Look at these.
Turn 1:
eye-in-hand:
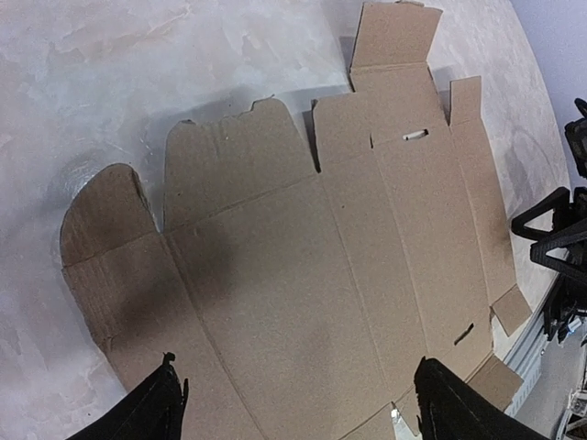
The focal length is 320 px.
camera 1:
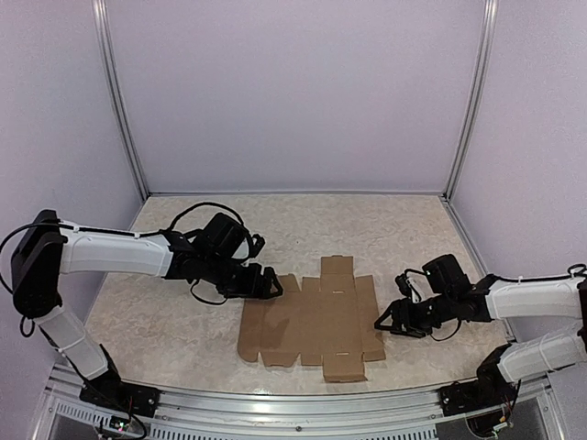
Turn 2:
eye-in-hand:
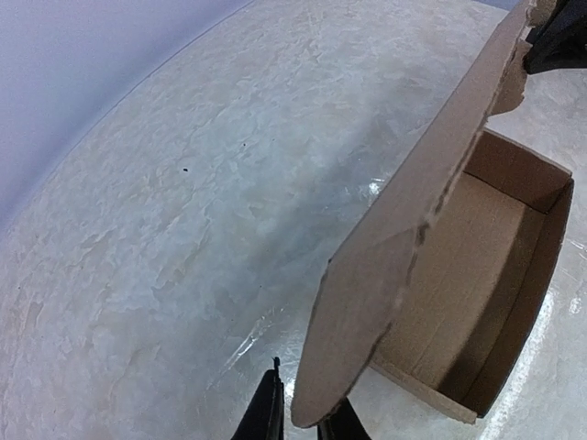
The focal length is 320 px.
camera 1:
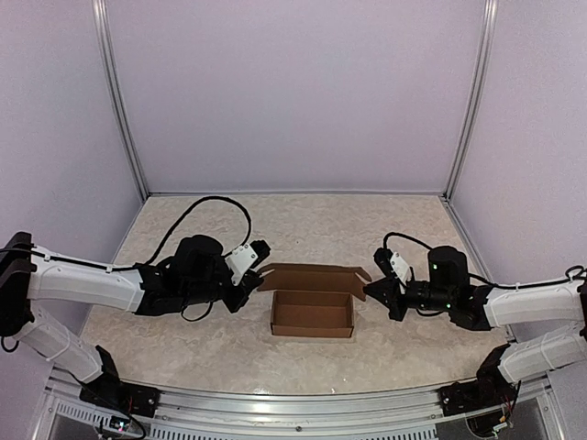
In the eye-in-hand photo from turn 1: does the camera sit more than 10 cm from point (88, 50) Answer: Yes
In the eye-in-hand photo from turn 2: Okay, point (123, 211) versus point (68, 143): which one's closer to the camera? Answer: point (123, 211)
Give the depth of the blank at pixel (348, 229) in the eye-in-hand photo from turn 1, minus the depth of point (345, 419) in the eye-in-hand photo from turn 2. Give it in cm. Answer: 13
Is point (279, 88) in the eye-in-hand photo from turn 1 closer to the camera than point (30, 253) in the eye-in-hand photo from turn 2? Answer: Yes
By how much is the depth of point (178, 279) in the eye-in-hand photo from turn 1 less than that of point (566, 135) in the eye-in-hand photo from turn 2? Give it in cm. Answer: 10
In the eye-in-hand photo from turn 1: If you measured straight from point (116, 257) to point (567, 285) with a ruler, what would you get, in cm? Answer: 57
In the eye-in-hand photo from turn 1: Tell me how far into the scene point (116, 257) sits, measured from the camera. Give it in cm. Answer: 13
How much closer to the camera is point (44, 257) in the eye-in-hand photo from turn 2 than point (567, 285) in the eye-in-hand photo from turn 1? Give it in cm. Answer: 7
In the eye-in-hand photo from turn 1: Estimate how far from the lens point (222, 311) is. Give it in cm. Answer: 16
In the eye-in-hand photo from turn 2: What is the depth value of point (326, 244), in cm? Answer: 24
